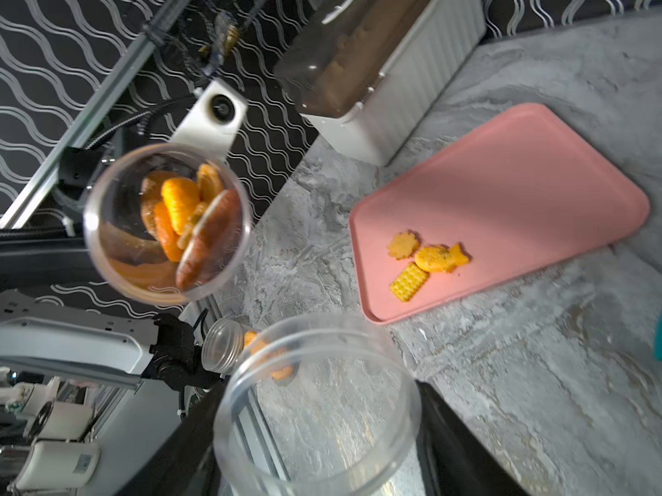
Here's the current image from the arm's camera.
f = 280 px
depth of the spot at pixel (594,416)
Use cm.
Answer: Approx. 23.0 centimetres
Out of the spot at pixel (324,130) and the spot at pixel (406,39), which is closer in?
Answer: The spot at pixel (406,39)
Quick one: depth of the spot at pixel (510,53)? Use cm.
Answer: Approx. 46.0 centimetres
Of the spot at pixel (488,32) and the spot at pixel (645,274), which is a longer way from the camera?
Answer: The spot at pixel (488,32)
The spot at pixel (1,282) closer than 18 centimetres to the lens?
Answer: No
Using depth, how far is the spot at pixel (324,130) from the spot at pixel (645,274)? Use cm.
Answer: Approx. 46.7 centimetres
